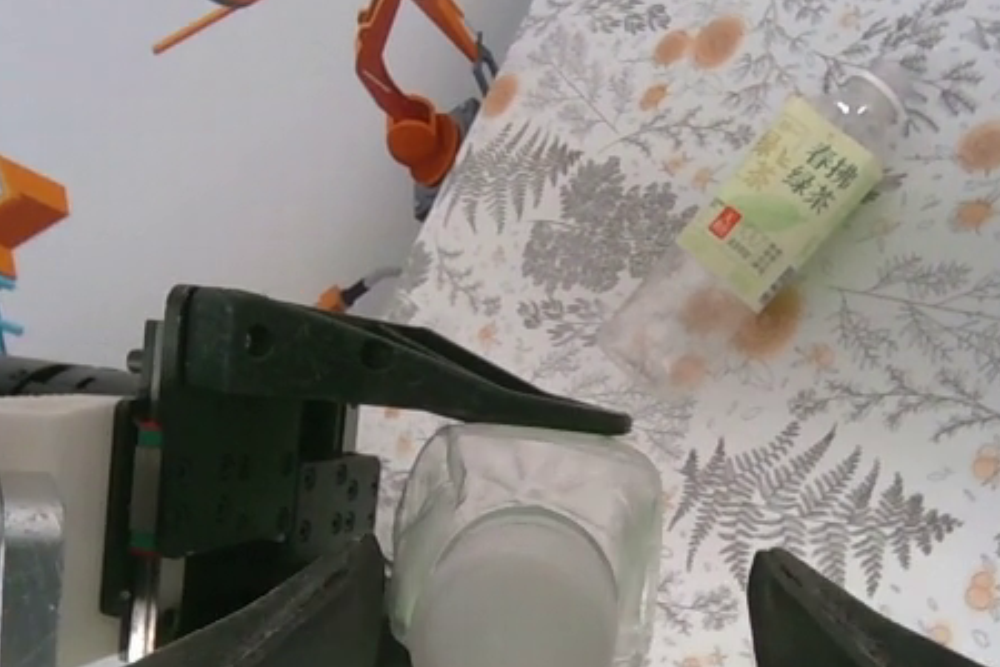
When the white cap near [510, 641] and the pale yellow-green label are compared by distance to the fingertips, the closer is the white cap.
To center on the bottle near [752, 241], the arm must translate right.
The camera sees the bottle near [752, 241] at a depth of 0.462 metres.
